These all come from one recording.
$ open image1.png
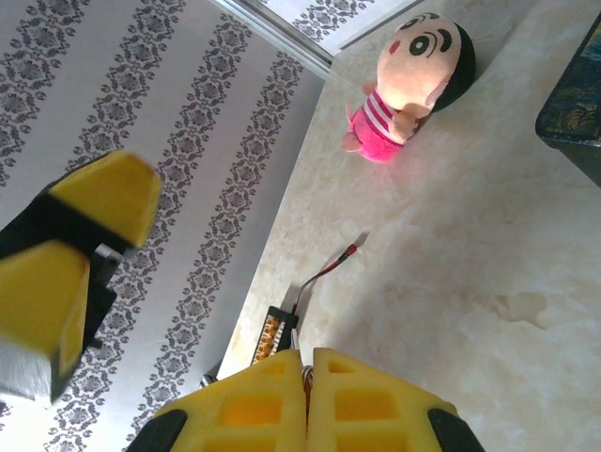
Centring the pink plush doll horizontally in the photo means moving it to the left.
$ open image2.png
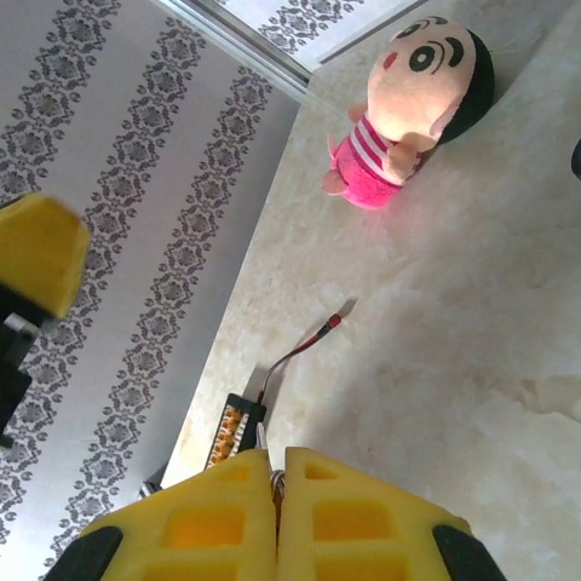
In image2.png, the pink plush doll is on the right.
